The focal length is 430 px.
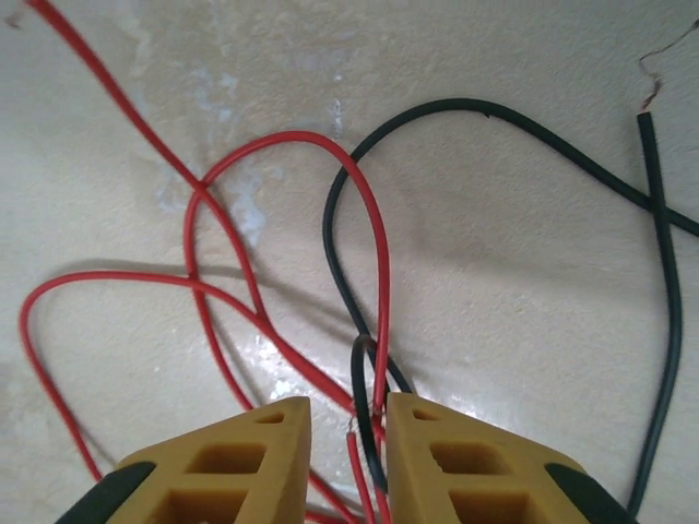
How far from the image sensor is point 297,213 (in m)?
0.140

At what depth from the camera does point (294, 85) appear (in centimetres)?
13.2

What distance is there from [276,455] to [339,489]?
0.108 metres

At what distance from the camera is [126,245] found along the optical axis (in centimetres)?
15.9

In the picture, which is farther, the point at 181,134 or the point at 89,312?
the point at 89,312

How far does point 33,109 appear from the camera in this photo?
15.6 cm

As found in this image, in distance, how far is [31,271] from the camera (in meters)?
0.172

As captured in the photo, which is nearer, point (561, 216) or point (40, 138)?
point (561, 216)

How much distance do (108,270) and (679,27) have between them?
193 millimetres

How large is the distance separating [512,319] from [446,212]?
3.9 cm

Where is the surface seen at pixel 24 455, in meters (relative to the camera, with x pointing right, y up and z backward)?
(-0.148, -0.090, -0.196)

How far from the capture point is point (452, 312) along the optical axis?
13.5 centimetres

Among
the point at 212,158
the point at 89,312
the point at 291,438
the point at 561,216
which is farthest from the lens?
the point at 89,312

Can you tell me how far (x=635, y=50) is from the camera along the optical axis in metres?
0.110

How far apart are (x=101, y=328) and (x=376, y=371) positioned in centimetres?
11.3

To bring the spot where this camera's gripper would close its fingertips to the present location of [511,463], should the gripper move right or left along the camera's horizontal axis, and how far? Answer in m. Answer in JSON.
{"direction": "right", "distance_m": 0.024}

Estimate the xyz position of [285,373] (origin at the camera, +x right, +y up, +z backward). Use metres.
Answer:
(-0.022, -0.041, -0.154)

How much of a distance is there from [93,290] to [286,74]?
0.366 ft

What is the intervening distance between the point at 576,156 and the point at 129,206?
0.480 feet

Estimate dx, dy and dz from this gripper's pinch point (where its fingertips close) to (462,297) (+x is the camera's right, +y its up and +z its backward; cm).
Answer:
(3.5, 2.2, -4.0)

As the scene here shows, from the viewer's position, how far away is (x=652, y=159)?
112 millimetres

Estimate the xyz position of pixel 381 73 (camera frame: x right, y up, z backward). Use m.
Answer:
(0.010, 0.054, -0.125)

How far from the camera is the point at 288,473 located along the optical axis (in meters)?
0.062

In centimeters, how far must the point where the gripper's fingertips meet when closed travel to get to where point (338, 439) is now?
6.9

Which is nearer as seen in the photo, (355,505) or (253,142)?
(253,142)

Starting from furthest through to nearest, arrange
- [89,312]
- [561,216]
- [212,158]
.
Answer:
1. [89,312]
2. [212,158]
3. [561,216]

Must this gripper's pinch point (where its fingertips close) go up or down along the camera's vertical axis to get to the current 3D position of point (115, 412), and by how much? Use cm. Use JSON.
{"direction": "down", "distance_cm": 3.0}
